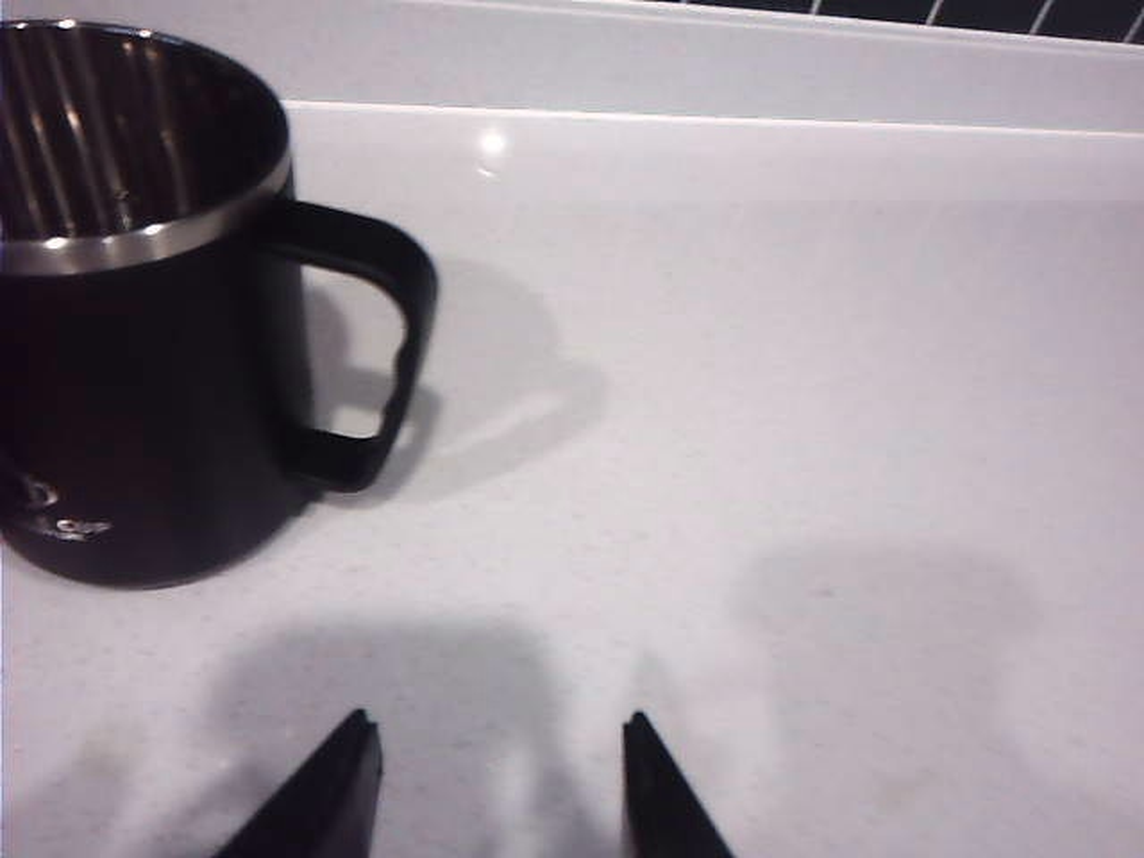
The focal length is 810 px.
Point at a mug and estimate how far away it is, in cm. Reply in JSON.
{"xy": [145, 342], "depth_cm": 15.4}
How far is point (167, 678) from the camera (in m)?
0.20
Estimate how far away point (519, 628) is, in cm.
22.1
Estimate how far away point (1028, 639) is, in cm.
25.0
